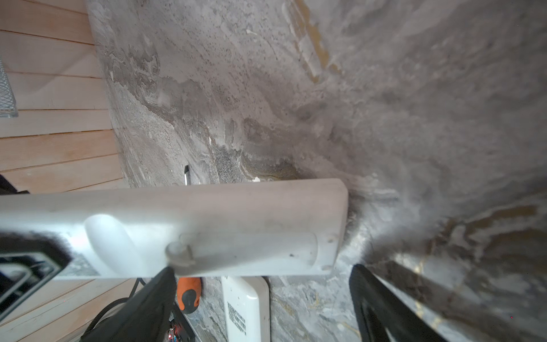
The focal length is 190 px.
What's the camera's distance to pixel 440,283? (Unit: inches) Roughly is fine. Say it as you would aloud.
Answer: three inches
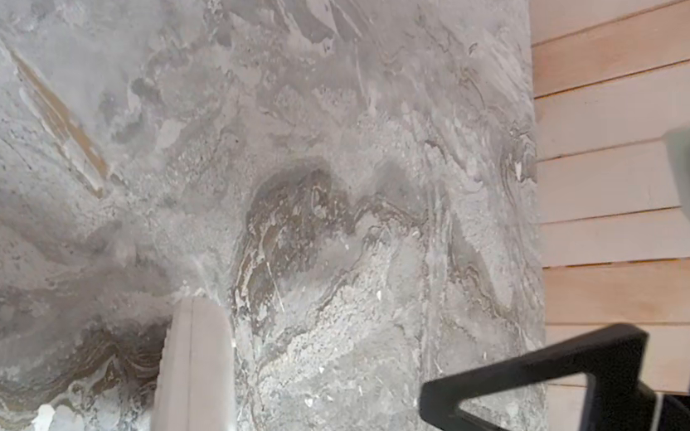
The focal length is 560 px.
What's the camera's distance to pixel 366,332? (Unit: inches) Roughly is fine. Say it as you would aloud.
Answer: fourteen inches
